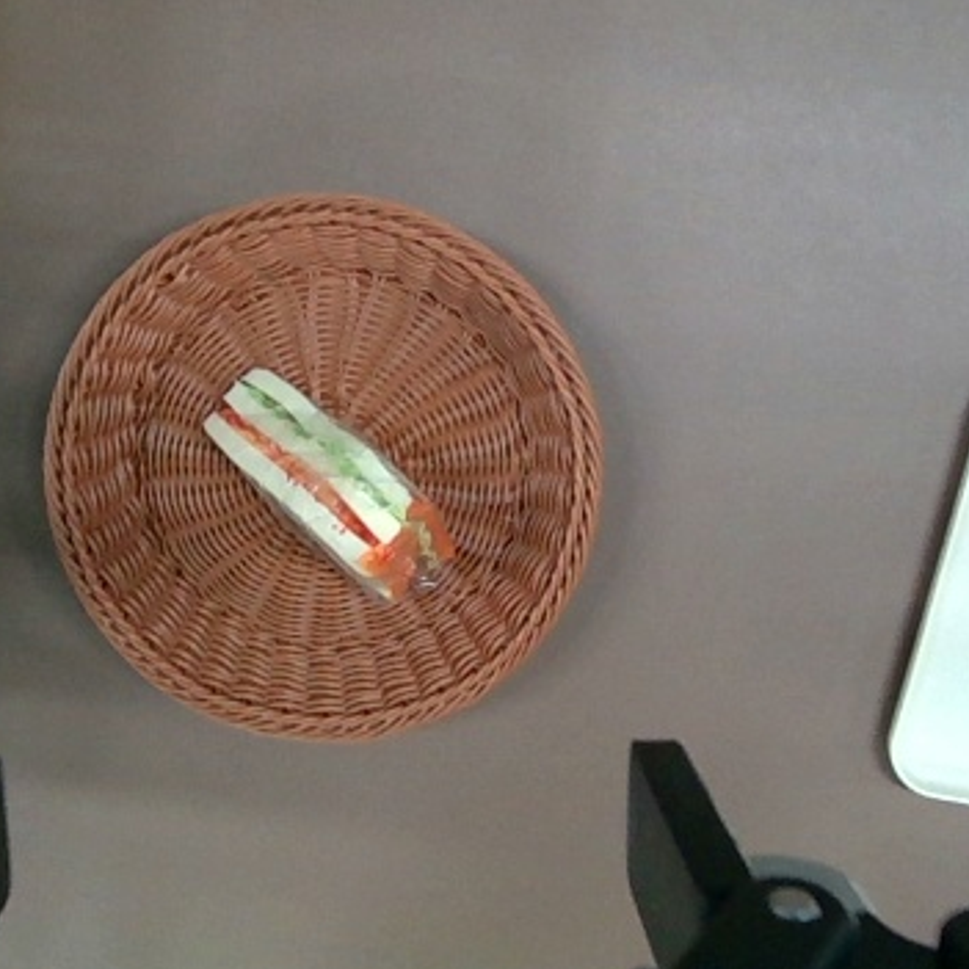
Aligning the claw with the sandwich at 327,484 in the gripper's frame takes 5 centimetres left and 4 centimetres down.
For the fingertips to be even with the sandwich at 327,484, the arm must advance 35 centimetres.
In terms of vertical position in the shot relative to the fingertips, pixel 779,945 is further down.
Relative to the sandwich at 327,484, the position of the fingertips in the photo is lower.
